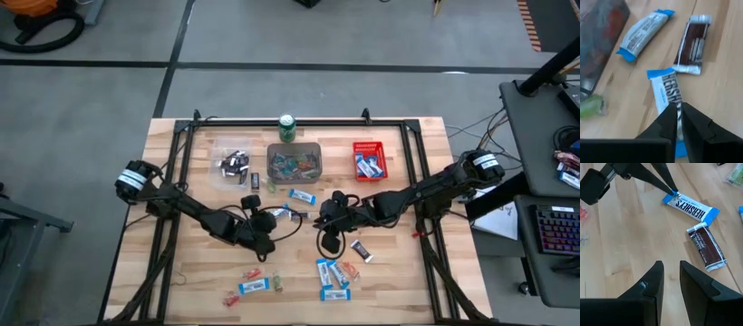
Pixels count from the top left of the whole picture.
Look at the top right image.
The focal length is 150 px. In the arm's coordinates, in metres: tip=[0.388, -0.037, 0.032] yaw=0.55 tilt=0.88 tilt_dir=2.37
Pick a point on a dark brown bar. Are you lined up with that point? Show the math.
Dark brown bar: at (693, 49)
Spot straight below the gripper: (687, 120)
Error right in the picture ~ 0.014 m
Error up in the picture ~ 0.074 m
Picture right, in the arm's axes = (cos(yaw), sin(yaw)) = (cos(0.55), sin(0.55)) = (0.853, 0.523)
Picture up, in the arm's axes = (-sin(yaw), cos(yaw)) = (-0.523, 0.853)
Move = error right * picture right + error up * picture up = 0.014 * (0.853, 0.523) + 0.074 * (-0.523, 0.853) = (-0.027, 0.070) m
New position = tip + move = (0.388, -0.037) + (-0.027, 0.070) = (0.361, 0.033) m
Distance to move = sqrt((-0.027)**2 + 0.070**2) = 0.075 m
Lined up (within 0.02 m)? 0.075 >= 0.02, so no
